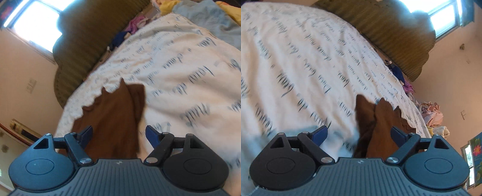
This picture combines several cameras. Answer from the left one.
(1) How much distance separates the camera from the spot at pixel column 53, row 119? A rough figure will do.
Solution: 116 centimetres
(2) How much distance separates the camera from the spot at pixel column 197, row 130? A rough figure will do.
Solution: 10 centimetres
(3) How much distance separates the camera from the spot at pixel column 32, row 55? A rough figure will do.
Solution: 93 centimetres
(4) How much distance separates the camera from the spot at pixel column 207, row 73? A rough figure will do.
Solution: 11 centimetres
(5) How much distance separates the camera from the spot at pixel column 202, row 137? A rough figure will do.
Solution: 9 centimetres
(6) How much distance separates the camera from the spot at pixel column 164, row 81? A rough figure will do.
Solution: 18 centimetres
